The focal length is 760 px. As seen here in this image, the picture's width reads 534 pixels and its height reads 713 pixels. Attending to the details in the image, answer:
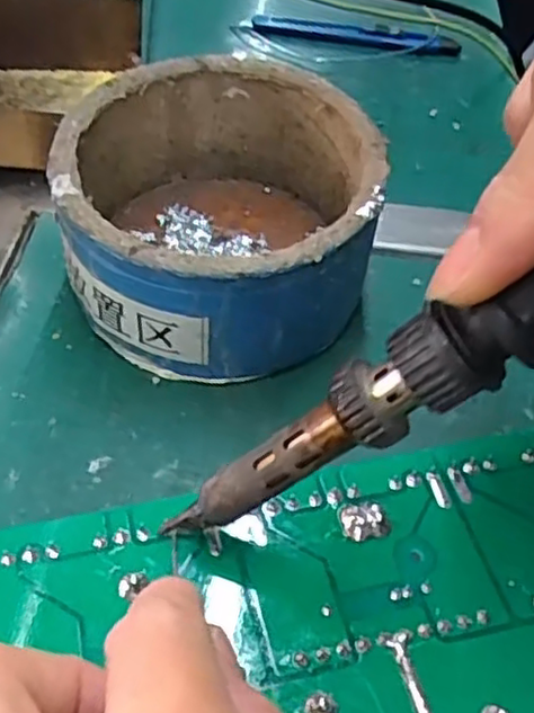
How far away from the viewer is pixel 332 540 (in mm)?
195

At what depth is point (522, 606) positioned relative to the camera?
0.187 meters

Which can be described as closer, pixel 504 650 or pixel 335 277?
pixel 504 650

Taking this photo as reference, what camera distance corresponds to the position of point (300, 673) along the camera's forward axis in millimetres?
172

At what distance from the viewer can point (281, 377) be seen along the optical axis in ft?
0.976

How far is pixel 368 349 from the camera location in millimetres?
317

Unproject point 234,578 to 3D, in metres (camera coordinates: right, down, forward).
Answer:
(-0.008, 0.055, 0.187)

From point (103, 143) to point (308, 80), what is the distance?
0.086 metres

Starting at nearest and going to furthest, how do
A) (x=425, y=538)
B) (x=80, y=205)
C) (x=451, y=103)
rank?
(x=425, y=538) → (x=80, y=205) → (x=451, y=103)

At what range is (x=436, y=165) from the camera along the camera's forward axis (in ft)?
1.287

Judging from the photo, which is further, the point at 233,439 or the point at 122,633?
the point at 233,439

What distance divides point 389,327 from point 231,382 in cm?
7.4

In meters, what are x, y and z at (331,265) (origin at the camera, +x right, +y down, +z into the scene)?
(0.022, -0.031, 0.263)

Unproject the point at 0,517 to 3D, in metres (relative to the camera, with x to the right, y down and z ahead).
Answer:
(-0.088, 0.053, 0.249)

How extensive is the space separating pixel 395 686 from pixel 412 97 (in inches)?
13.75

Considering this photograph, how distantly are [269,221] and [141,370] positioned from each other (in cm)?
9.9

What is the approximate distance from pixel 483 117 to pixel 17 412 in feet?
0.988

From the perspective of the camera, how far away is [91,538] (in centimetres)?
18.9

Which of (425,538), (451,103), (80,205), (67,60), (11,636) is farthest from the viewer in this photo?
(451,103)

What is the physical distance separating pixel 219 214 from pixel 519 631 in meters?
0.226

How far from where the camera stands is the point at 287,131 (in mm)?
333

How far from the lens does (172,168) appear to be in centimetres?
35.1
